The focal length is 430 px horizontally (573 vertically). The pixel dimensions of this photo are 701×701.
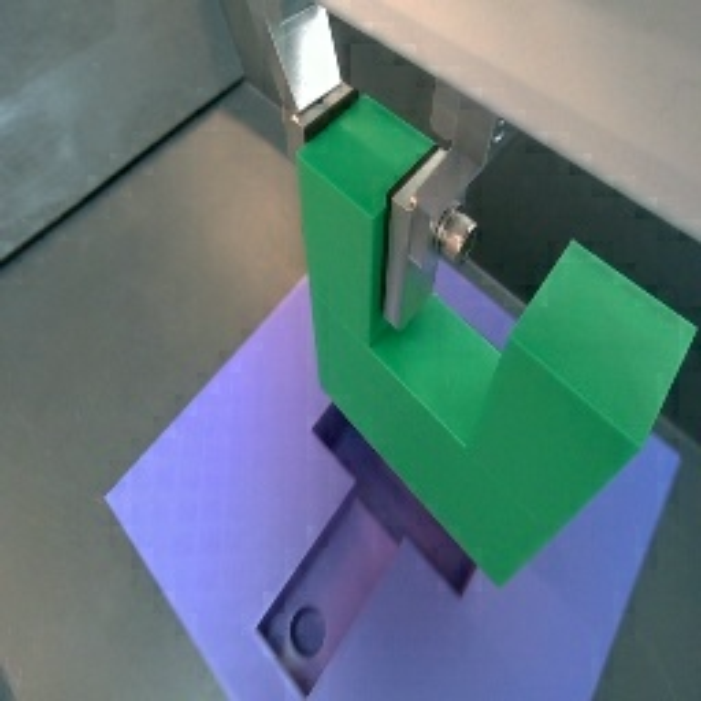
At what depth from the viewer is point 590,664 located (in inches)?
7.90

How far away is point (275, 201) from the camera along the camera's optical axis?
39.8 cm

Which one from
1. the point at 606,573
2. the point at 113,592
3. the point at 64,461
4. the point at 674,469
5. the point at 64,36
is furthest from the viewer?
the point at 64,36

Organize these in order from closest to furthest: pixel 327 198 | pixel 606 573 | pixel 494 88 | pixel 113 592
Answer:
pixel 494 88 < pixel 327 198 < pixel 606 573 < pixel 113 592

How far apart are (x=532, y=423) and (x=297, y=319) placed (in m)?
0.194

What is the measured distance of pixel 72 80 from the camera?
0.387 metres

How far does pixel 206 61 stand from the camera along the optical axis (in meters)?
0.449

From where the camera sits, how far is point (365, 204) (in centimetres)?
11.4

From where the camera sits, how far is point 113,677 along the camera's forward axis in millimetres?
244

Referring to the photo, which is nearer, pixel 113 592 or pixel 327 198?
pixel 327 198

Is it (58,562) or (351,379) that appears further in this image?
(58,562)

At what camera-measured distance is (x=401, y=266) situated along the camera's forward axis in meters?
0.123

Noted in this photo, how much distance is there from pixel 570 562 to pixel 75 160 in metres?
0.456

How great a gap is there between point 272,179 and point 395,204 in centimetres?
32.3

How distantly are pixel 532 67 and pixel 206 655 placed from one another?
218mm

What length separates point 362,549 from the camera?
241 mm

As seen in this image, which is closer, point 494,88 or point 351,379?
point 494,88

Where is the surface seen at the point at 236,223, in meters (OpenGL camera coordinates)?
(-0.096, 0.087, -0.387)

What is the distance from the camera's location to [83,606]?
0.259 metres

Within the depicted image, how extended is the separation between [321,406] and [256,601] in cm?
8.7

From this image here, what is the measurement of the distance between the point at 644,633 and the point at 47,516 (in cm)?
38.0

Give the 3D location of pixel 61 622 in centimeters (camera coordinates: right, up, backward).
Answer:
(-17.0, -12.4, -25.5)

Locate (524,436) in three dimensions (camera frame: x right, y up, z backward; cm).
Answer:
(4.7, -1.7, -11.1)
